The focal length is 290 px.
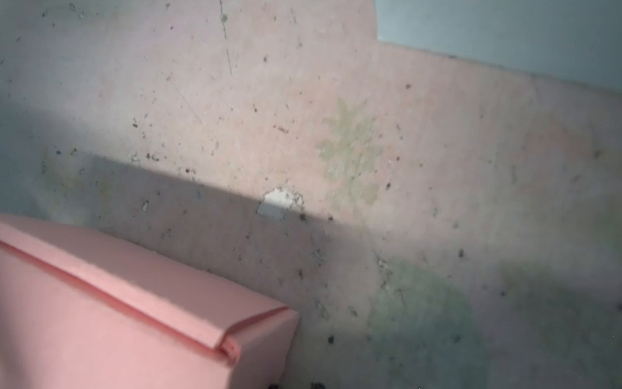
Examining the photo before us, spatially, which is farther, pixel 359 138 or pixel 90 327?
pixel 359 138

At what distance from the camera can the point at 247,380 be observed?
6.8 centimetres

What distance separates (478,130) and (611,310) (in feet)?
0.183

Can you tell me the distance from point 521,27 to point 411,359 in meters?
0.087

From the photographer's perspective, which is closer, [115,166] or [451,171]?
[451,171]

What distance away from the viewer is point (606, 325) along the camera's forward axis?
0.078m

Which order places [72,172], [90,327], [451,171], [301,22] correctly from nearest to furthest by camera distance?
[90,327] → [451,171] → [301,22] → [72,172]

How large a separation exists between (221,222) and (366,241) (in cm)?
5.6

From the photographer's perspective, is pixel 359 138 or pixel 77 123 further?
pixel 77 123

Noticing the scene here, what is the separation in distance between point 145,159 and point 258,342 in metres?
0.096

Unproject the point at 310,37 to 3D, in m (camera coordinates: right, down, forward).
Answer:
(-0.001, -0.052, 0.114)

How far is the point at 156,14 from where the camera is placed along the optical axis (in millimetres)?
136

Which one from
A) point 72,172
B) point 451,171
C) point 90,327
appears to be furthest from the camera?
point 72,172

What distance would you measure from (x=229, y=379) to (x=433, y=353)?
0.061 meters

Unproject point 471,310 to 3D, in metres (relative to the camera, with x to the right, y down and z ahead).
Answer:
(0.047, 0.032, 0.086)

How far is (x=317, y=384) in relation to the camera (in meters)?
0.089

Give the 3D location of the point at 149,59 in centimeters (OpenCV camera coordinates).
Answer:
(-7.2, -5.5, 13.4)

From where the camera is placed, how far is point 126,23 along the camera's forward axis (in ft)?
0.463

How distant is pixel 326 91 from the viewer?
0.109m

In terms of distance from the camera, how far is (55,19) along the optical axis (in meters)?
0.156

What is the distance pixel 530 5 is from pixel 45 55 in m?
0.207

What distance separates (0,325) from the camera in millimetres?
80

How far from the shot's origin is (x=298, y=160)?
107 mm
